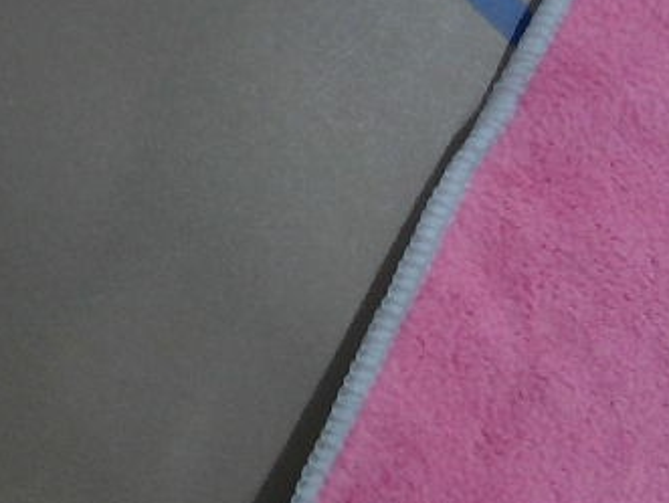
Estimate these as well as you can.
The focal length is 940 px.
Find out if the surface at (417,289) is farther than 30 cm from the camera
Reply YES or NO.
=> NO
Find the depth of the surface at (564,247). I need it in centimetres. Digits only.
=> 21.6
Estimate, in the real 3D scene, the distance from the surface at (417,289) to the surface at (605,314). I need it in centimetres. Digits only.
=> 5.4
I want to know how far the surface at (605,314) is from the camera. I need it in centimetres. Digits only.
=> 22.2
Which lies at a shorter distance from the camera: the surface at (290,499) or the surface at (595,314)?
=> surface at (290,499)
In this picture, how far from the camera is the surface at (178,285)? I need it in centimetres. Digits only.
=> 17.2
Length of the straight line joining the surface at (595,314) and the surface at (112,95)? I need it in centimetres. Digits only.
=> 12.1
Tell me the distance from the viewpoint to the surface at (112,95). I need it in centimetres. Digits only.
=> 16.8
